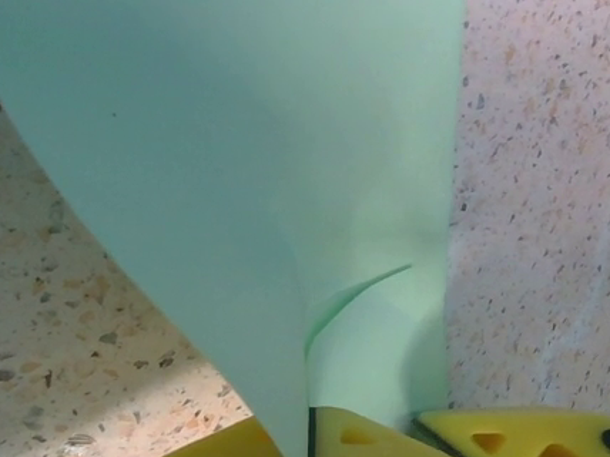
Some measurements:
Which way and how far, on each of its three axes, should the hand travel to reach the paper near (215, 106)?
left: 0.6 in, up: 1.9 in and forward: 1.0 in
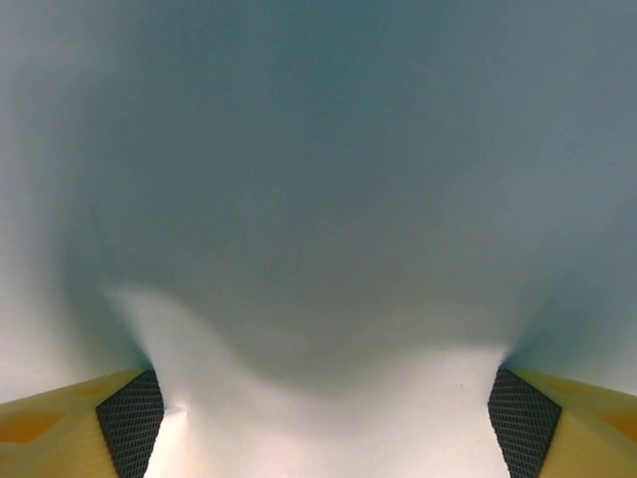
Which way and how far, on each of its three axes, should the hand travel to reach the sheet near (318, 199)?
left: 0.1 in, up: 1.9 in and back: 0.1 in
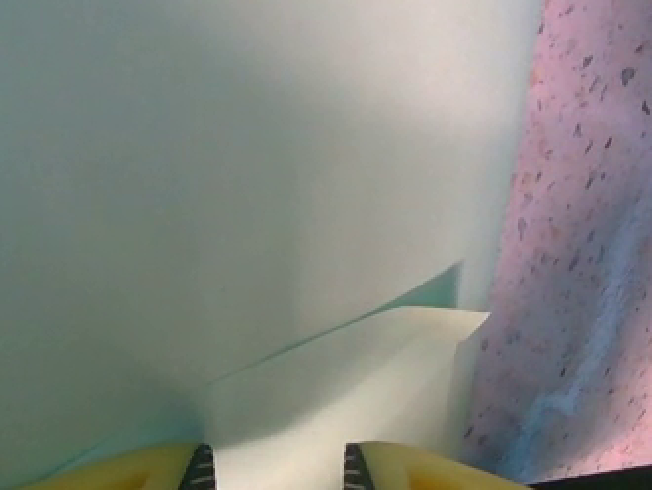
Which way and how far, on each of its three axes, should the hand travel to reach the paper near (85, 76)?
left: 0.7 in, up: 2.0 in and back: 0.1 in
